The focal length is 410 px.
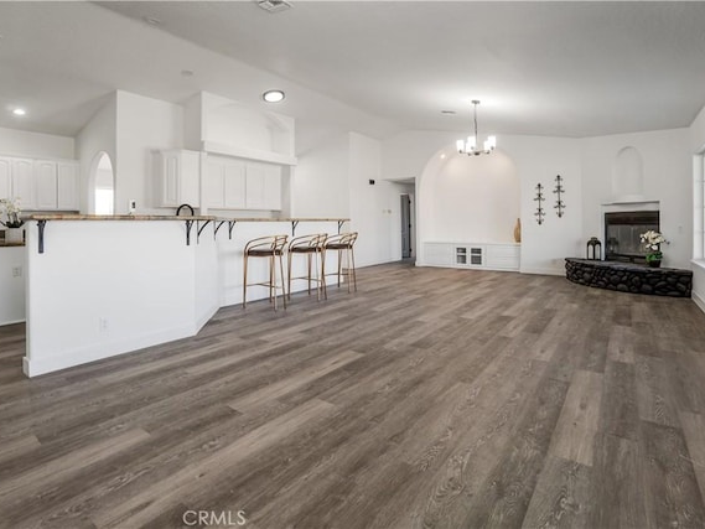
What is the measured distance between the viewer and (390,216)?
422 inches

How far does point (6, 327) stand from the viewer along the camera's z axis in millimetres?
4172

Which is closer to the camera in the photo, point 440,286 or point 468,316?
point 468,316

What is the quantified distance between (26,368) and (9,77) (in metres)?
4.57

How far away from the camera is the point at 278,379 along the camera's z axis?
109 inches

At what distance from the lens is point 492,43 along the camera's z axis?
12.4 ft

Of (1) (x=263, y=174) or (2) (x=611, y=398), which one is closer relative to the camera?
(2) (x=611, y=398)

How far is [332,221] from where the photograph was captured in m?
6.87

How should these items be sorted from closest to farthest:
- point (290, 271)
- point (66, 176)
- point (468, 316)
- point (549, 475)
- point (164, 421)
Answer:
point (549, 475)
point (164, 421)
point (468, 316)
point (290, 271)
point (66, 176)

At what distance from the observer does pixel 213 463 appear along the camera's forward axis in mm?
1778

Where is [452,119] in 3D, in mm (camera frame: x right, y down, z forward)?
(1827, -2649, 7492)

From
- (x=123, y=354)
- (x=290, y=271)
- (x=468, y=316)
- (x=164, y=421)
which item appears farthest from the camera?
(x=290, y=271)

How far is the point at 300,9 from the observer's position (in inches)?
144

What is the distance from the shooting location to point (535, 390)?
8.58 feet

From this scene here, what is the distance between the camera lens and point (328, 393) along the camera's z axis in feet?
8.39

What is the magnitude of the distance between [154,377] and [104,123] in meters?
5.30

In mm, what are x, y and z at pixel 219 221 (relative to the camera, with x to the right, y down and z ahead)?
(-1507, -492, 4558)

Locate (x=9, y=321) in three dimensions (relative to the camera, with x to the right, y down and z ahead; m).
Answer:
(-3.77, 0.63, 4.33)

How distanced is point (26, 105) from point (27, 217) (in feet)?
16.1

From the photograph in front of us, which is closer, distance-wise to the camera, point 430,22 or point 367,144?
point 430,22

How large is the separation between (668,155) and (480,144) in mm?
3238

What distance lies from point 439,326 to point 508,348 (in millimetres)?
850

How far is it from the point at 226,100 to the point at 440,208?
579cm
